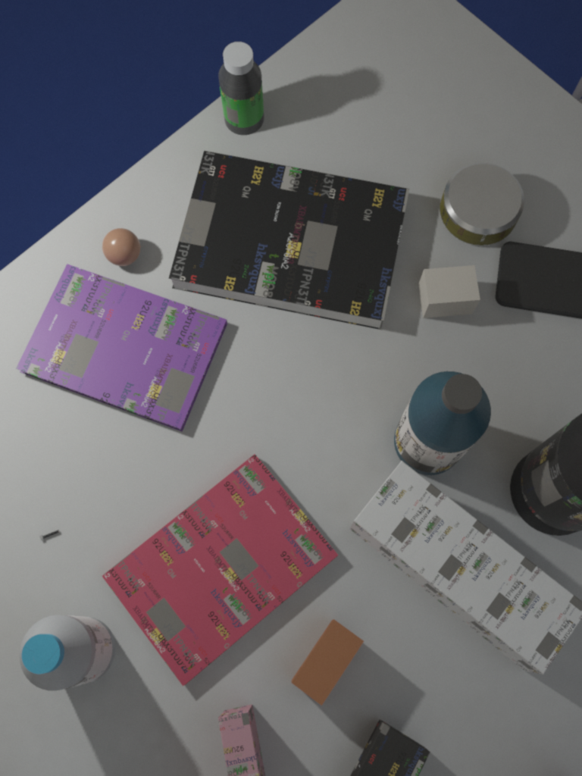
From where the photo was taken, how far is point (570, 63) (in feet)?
5.891

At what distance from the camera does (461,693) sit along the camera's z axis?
30.02 inches

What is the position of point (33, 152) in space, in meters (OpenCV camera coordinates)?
(-0.543, -0.497, 1.738)

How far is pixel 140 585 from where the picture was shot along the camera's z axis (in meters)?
0.779

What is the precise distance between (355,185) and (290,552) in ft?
1.288

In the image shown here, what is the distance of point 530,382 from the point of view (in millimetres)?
848

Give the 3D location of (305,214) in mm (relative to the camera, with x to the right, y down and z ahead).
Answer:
(15, -184, 874)

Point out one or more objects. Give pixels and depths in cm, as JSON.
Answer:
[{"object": "block", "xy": [449, 291], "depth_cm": 83.4}, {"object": "box", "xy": [469, 569], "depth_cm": 73.3}]

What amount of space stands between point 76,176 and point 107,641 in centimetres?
121.7

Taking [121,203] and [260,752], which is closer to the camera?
[260,752]

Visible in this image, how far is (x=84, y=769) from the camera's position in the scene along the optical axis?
0.746 meters

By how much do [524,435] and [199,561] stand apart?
346 millimetres

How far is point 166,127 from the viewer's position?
1754mm

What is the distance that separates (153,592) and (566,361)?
0.476 metres

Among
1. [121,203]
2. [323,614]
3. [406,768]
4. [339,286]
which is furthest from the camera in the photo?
[121,203]

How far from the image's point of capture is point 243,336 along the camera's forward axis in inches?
33.98

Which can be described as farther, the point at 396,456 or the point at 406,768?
the point at 396,456

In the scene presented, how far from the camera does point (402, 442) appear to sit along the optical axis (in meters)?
0.782
